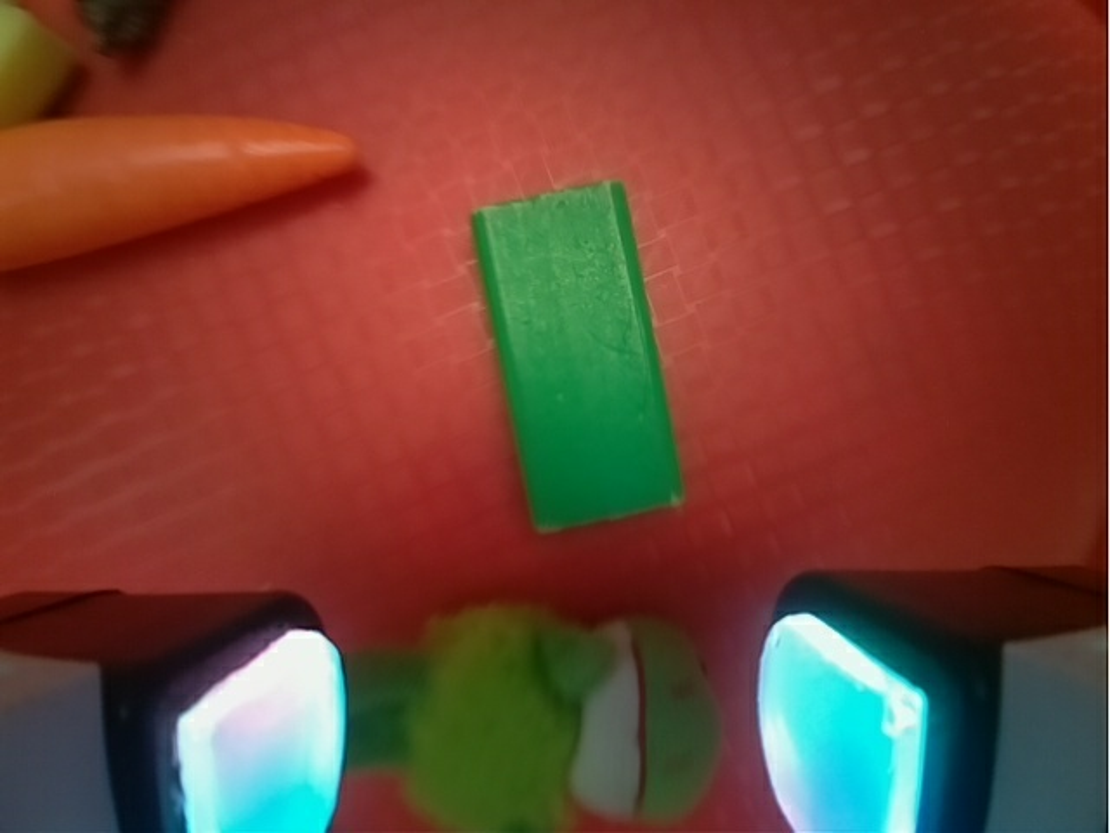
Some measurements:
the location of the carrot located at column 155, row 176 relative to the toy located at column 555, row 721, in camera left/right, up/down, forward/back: 75 mm to the left, 96 mm up and 9 mm forward
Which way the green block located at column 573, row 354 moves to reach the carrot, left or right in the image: left.
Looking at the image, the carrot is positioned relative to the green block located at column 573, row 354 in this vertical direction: up.
